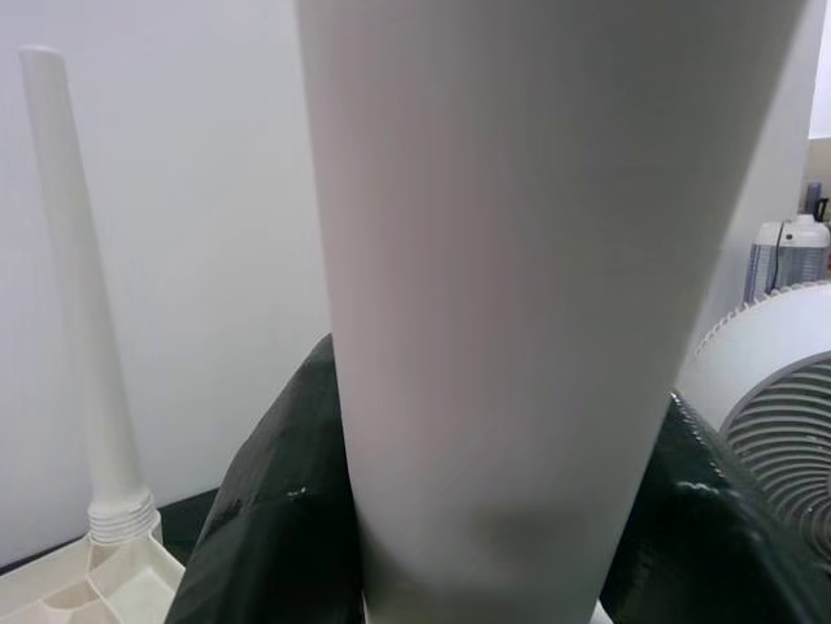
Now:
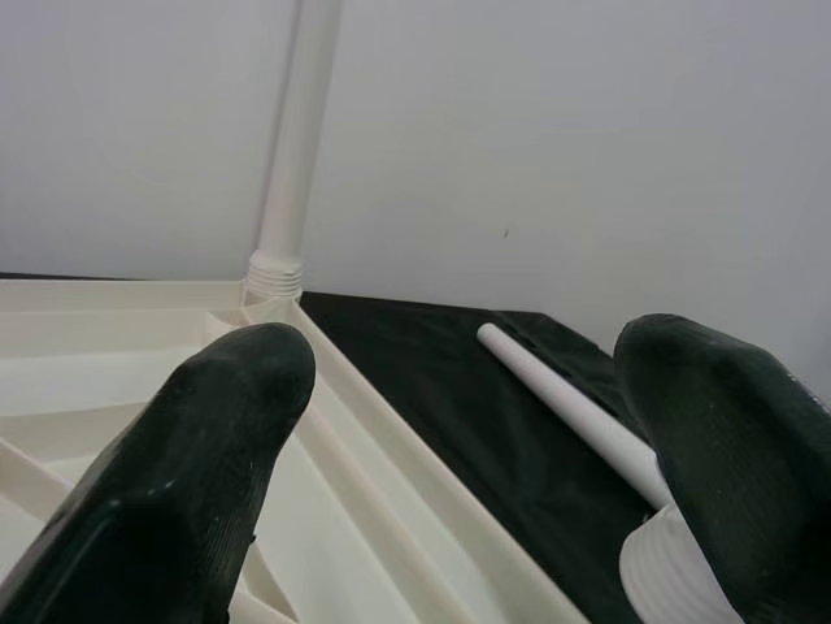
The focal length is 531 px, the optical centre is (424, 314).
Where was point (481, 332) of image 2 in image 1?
hidden
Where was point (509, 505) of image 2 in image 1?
out of view
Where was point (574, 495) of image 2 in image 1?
out of view
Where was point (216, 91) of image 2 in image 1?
out of view
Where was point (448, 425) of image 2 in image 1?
out of view
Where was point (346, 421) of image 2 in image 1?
out of view
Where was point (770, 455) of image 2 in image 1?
on the gripper
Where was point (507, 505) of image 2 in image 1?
out of view
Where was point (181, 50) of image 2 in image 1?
out of view
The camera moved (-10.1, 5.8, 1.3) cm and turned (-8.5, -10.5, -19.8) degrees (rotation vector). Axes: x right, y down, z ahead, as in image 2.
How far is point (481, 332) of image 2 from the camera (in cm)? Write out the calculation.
In image 1: hidden, so can't triangulate
Depth by eye ≈ 58.1 cm
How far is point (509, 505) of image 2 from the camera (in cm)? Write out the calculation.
In image 1: out of view, so can't triangulate
Depth by eye ≈ 34.9 cm
